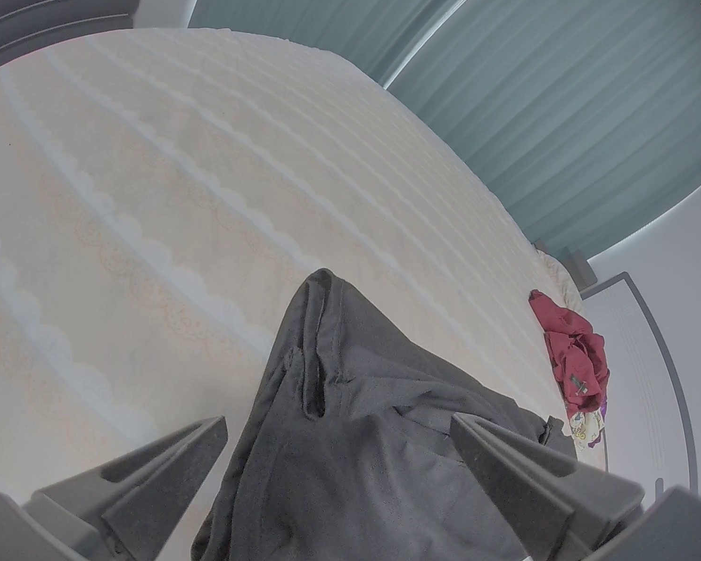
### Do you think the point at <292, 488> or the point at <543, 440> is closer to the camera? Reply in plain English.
Pretty sure it's the point at <292, 488>.

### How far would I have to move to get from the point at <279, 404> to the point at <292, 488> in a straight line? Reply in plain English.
My estimate is 1.7 inches.

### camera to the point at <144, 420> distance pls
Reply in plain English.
It's about 3.2 inches away.

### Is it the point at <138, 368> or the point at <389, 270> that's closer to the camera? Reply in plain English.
The point at <138, 368> is closer.

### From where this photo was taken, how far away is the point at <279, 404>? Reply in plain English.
Close to 4.5 inches.

